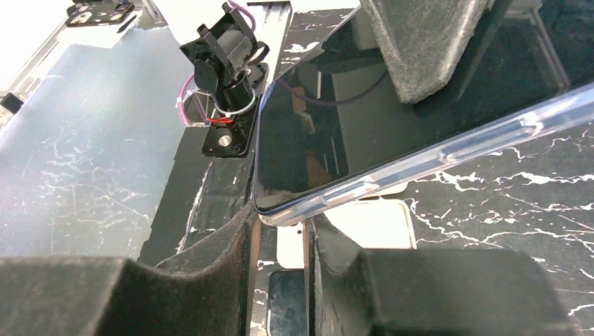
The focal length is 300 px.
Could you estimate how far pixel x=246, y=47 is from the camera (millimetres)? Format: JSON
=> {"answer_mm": 386}
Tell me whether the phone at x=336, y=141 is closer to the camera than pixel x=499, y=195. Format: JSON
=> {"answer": true}
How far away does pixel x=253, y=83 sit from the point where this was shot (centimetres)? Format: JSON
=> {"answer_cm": 50.9}
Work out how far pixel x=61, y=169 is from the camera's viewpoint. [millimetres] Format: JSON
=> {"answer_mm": 479}
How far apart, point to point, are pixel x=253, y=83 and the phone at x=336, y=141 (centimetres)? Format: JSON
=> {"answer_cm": 43.7}
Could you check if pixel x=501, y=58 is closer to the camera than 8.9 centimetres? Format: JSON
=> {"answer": true}
